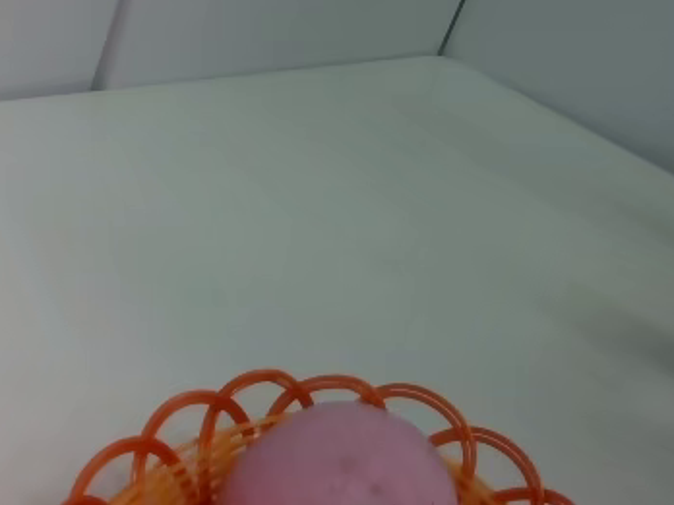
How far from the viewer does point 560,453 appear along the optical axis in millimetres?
446

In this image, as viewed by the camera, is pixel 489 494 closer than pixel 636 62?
Yes

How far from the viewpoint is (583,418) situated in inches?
18.75

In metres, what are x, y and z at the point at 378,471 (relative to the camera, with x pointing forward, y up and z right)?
(0.289, -0.053, 0.010)

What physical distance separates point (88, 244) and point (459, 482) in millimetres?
187

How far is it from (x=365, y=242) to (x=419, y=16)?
31.4 centimetres

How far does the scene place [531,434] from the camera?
1.479ft

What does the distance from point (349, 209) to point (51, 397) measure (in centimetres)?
23.5

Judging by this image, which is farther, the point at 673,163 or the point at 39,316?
the point at 673,163

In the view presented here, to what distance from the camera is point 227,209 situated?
1.704 ft

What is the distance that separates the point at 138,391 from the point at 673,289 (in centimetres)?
35.1

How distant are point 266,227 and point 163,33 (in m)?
0.14

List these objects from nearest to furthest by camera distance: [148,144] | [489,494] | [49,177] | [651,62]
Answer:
[489,494] → [49,177] → [148,144] → [651,62]

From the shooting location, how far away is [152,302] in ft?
1.42

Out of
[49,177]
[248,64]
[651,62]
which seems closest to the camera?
[49,177]

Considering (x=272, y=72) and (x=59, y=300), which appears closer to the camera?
(x=59, y=300)

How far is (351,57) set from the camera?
2.523ft

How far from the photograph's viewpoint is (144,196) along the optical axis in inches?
19.73

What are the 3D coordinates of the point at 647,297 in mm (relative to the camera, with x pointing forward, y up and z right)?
(611, -23, 159)

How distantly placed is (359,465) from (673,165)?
59.4 centimetres

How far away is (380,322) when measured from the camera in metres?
0.48

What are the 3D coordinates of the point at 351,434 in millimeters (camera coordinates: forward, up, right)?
(298, -46, 4)

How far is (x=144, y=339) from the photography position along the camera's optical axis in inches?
16.08
